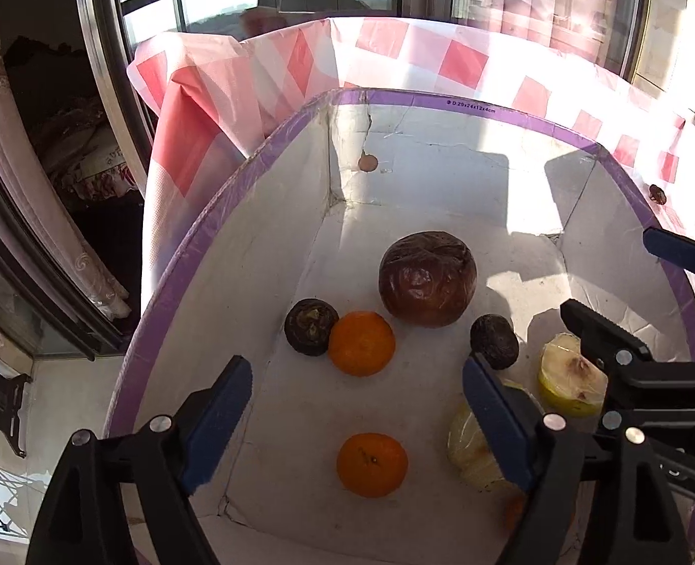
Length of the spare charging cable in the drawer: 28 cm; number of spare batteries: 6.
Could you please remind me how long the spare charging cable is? The spare charging cable is 28 cm long.
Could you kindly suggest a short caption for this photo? Sunlit box of assorted fruit
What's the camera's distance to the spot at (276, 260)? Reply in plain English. Close to 21.0 centimeters.
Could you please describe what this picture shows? A black gripper reaches over a pale, purple-rimmed box holding two small orange fruits, a large brown wrinkled fruit and several other dark or yellowish pieces, with a red and white checked cloth behind it.
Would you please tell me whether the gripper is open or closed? It is open.
